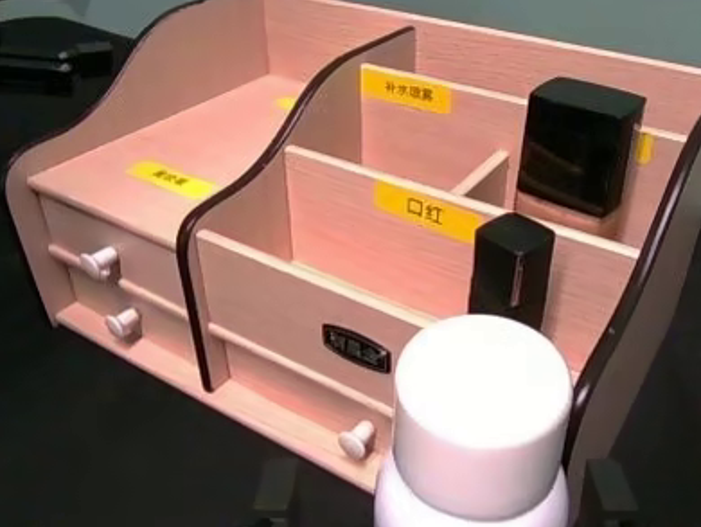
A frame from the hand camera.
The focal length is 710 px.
> Can you estimate how far the surface at (x=432, y=333) is from the surface at (x=293, y=277) in centimeters? A rough figure will do. Tell me briefly.
I'd say 12 centimeters.
> Can you estimate how far the surface at (x=450, y=326) is from the surface at (x=164, y=511) in centimeters? A rough figure will do. Tell me briefly.
I'd say 19 centimeters.
> Can you estimate how far the surface at (x=247, y=9) is from the surface at (x=590, y=94) in centimeters? A rough figure will do. Tell me briefly.
I'd say 24 centimeters.
> closest to cam between the surface at (x=4, y=198) and the surface at (x=590, y=94)? Tell me briefly.
The surface at (x=590, y=94) is closest.
> What is the depth value of the surface at (x=432, y=333) in centimeters? A rough figure will do. Tell me briefly.
Roughly 15 centimeters.
> What's the camera's distance to the surface at (x=450, y=326) in centimeters? A rough figure will do. Tell me briefly.
I'd say 15 centimeters.
